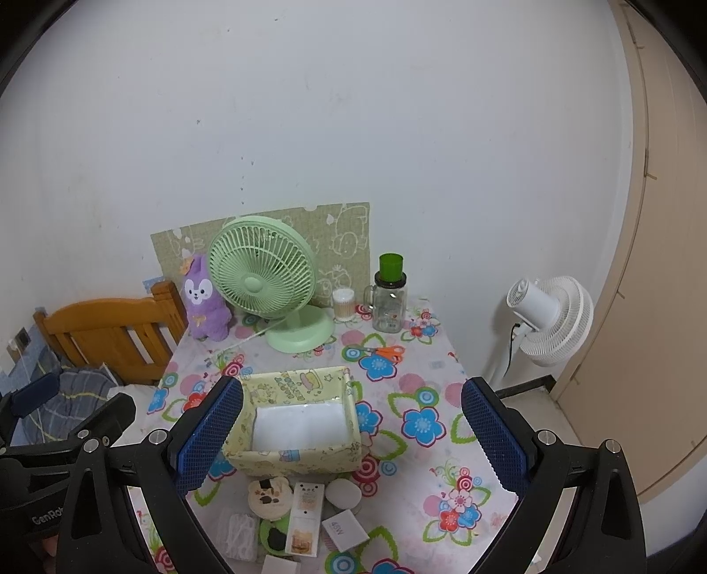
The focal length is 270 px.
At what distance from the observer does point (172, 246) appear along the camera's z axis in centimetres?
61.3

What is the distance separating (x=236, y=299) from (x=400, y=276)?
0.34m

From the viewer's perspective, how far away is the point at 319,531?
27.9cm

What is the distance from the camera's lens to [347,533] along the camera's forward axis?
271 millimetres

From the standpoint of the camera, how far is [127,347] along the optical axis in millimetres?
744

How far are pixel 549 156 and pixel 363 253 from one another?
2.128 feet

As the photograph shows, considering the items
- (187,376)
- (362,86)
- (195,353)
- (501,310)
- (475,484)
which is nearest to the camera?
(475,484)

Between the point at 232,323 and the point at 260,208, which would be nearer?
the point at 260,208

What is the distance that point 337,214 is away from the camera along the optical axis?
2.076ft

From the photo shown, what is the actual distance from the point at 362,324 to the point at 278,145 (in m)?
0.48

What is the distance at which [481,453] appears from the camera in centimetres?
37.7

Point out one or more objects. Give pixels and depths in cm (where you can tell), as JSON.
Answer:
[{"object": "empty pale-yellow patterned box", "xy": [340, 389]}, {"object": "round bear-print case", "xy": [270, 497], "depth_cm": 32.4}, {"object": "white charger cube", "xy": [345, 532], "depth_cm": 27.2}, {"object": "round white case", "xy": [343, 493], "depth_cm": 33.2}, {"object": "tall white packet", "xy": [305, 519], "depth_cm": 28.6}]

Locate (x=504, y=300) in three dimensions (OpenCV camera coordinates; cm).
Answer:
(52.6, -0.8, 83.4)

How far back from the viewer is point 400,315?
2.049ft

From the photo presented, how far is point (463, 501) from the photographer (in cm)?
31.0

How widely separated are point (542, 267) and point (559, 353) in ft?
1.11

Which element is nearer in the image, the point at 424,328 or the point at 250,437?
the point at 250,437

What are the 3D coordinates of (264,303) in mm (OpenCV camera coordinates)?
(-165, 3, 495)
